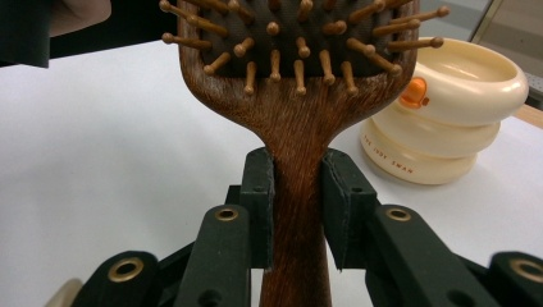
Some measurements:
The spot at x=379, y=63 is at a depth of 8 cm.
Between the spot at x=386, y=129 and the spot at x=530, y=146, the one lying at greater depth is the spot at x=530, y=146.
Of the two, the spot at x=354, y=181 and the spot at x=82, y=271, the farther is the spot at x=82, y=271.
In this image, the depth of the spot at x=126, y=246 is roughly 19 cm.
